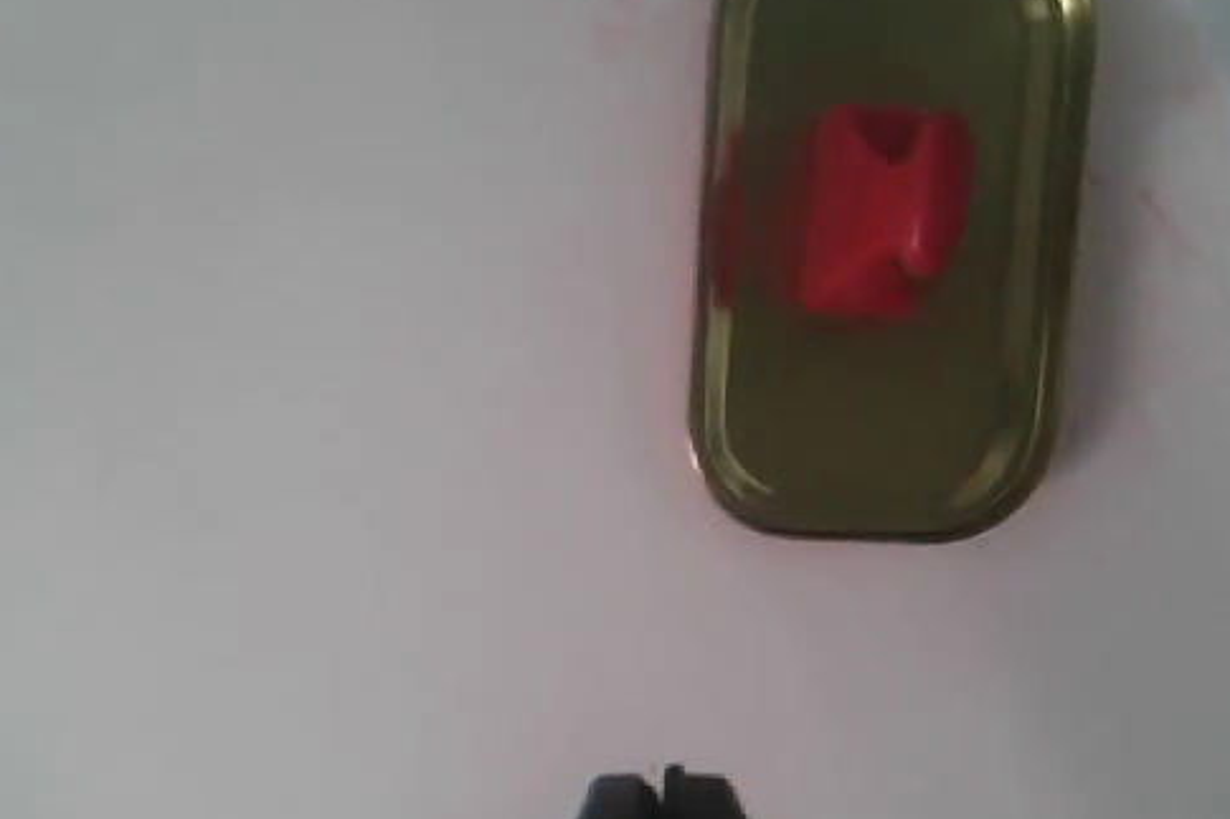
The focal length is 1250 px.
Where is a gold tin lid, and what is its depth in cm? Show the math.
Location: (873, 427)
Edge pixels: (703, 243), (1070, 267)
Apparent size = sqrt((1070 - 703)**2 + (267 - 243)**2) = 368 px
True size ~ 8.4 cm
Distance = focal length * true size / apparent size = 1250 * 8.4 / 368 = 28.5 cm
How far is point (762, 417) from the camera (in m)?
0.278
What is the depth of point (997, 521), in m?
0.288
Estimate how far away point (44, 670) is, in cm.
25.8
